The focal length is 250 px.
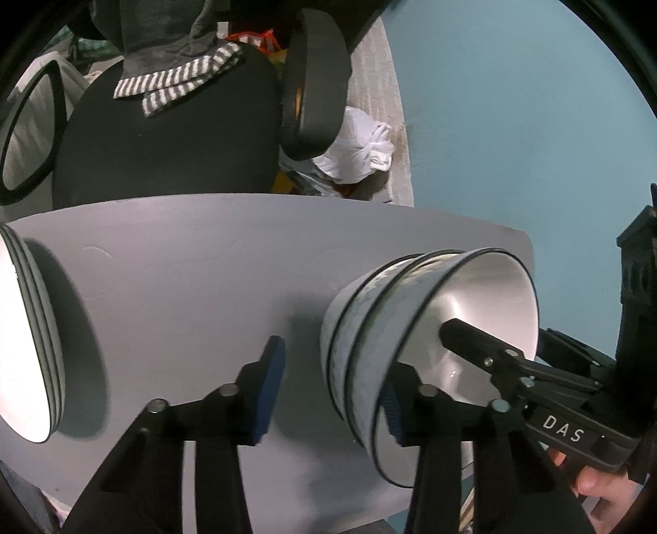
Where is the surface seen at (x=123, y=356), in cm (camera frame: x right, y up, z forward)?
(-14.2, -5.6, 12.9)

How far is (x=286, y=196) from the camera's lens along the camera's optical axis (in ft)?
0.53

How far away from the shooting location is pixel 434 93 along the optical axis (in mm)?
390

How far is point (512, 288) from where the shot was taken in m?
0.11

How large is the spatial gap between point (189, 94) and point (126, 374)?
0.44m

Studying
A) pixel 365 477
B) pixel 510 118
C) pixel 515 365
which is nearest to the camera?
pixel 515 365

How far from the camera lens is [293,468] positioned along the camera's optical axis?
17.3 centimetres

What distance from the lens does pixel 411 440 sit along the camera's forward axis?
0.06 metres

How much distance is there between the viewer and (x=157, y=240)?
13.6 cm

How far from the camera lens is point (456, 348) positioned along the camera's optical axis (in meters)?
0.13

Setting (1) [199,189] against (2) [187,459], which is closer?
(2) [187,459]

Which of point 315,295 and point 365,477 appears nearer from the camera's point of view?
point 315,295

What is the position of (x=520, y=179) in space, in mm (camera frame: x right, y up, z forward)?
(282, 141, 265)

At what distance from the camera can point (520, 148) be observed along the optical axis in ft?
0.82

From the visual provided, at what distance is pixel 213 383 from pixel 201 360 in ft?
0.06

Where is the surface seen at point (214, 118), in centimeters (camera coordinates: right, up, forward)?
(-18.5, 26.3, 33.1)

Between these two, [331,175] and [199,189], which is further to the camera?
[331,175]

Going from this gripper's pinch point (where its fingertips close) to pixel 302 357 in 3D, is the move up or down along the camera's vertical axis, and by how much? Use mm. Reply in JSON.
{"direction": "down", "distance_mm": 22}

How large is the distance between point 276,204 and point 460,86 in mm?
446

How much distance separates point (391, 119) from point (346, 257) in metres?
0.57

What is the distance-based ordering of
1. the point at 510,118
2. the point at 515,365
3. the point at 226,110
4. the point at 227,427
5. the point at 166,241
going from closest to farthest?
the point at 227,427 → the point at 515,365 → the point at 166,241 → the point at 510,118 → the point at 226,110

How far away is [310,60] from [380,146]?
1.126ft

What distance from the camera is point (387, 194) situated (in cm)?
61.6

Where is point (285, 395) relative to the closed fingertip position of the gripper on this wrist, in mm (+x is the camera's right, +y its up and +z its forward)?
(-29, -51, 37)

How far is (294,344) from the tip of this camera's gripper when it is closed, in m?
0.04

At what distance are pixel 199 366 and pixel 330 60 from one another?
0.34 m

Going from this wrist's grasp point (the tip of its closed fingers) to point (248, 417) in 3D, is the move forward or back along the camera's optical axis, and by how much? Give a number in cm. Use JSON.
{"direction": "back", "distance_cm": 6.1}
